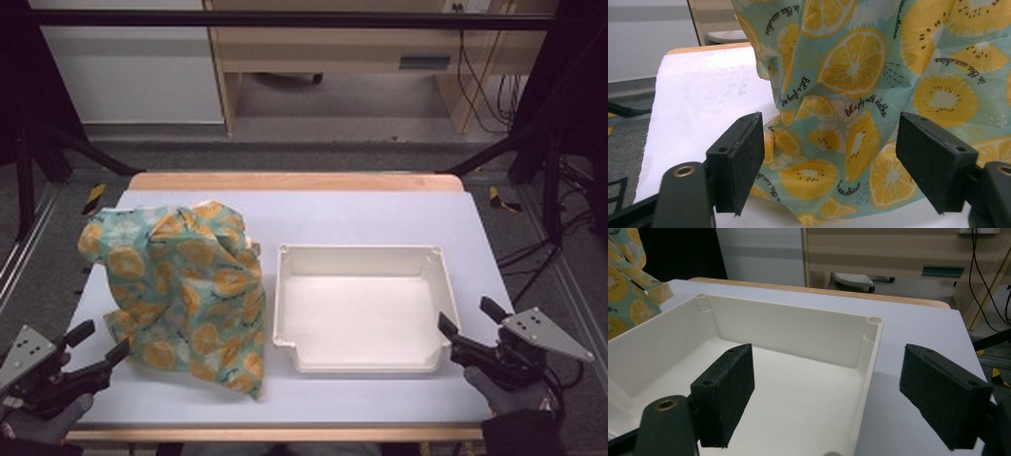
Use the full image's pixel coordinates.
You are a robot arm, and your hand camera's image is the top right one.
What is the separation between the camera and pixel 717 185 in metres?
0.067

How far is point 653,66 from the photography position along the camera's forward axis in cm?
123.0

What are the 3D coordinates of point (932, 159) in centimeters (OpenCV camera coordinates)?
(4.6, 1.7, 7.6)

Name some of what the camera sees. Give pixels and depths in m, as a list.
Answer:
- cloth (873, 95): 0.129 m

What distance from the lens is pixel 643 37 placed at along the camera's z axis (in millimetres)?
1130

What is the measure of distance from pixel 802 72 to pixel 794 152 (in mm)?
70

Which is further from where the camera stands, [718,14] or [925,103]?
[718,14]

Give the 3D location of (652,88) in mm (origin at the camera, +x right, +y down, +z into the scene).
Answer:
(-989, -159, 1285)

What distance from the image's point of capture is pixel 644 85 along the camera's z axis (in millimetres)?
1260

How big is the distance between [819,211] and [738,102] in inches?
8.33

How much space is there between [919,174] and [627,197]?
1.045m

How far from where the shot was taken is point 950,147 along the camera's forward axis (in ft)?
0.228

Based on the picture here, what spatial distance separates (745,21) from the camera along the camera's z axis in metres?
0.146

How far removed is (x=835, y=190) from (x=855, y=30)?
0.109 meters

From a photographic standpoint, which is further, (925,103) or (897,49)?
(925,103)

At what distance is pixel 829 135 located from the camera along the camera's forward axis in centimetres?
16.0

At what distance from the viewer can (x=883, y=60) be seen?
121 millimetres

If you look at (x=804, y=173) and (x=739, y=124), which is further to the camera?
(x=804, y=173)
